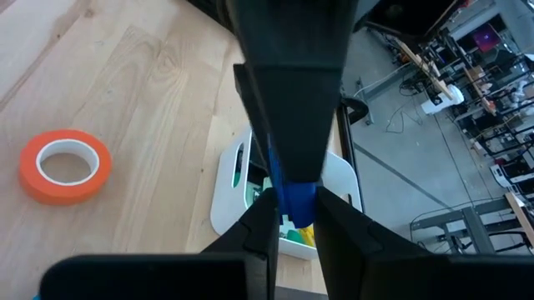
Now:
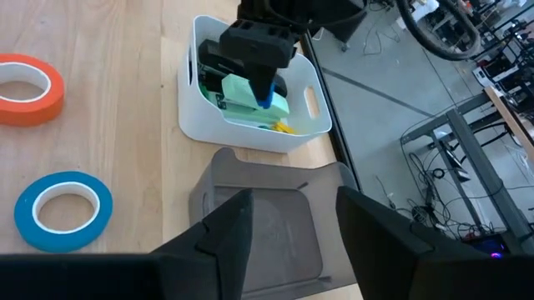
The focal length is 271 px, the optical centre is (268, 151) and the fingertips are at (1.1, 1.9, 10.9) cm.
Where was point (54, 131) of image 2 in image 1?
[86, 213]
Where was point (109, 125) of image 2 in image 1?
[141, 211]
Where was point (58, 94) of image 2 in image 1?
[103, 179]
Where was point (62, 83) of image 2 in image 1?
[108, 163]
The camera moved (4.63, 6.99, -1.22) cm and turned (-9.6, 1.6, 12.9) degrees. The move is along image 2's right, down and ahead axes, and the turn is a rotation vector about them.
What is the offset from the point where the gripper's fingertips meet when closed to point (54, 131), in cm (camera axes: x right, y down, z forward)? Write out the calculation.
In image 1: (86, 213)
Lens distortion: small
Corrected for the turn = (86, 213) rotated by (9.6, -1.6, -12.9) degrees = (95, 206)
Disparity in y = 206 - 131 = 75 px
Pixels from centre = 206 - 151 = 55 px
Depth = (focal length × move down - pixels from centre × move ahead) / disparity = (271 × 6.99 - 55 × (-1.22)) / 75 = (1894.29 - (-67.1)) / 75 = 1961.39 / 75 = 26.2 cm
Right of the camera ≈ -21.0 cm
Down from the camera ≈ -2.0 cm
Offset = (right, down, depth) - fingertips = (-21.0, -2.0, 26.2) - (1.1, 1.9, 10.9) = (-22.1, -3.9, 15.3) cm
Is that point where the fingertips would close? no
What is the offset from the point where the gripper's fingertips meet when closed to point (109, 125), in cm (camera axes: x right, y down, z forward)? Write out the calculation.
In image 1: (141, 211)
Lens distortion: small
Corrected for the turn = (141, 211) rotated by (9.6, -1.6, -12.9) degrees = (147, 192)
Disparity in y = 192 - 125 = 67 px
Pixels from centre = 192 - 151 = 41 px
Depth = (focal length × move down - pixels from centre × move ahead) / disparity = (271 × 6.99 - 41 × (-1.22)) / 67 = (1894.29 - (-50.02)) / 67 = 1944.31 / 67 = 29.0 cm
Right of the camera = (x - centre x) × depth / focal length = (109 - 268) × 29.0 / 271 = -17.0 cm
Down from the camera = (y - centre y) × depth / focal length = (125 - 151) × 29.0 / 271 = -2.8 cm
Offset = (right, down, depth) - fingertips = (-17.0, -2.8, 29.0) - (1.1, 1.9, 10.9) = (-18.1, -4.7, 18.1) cm
Is that point where the fingertips would close? no
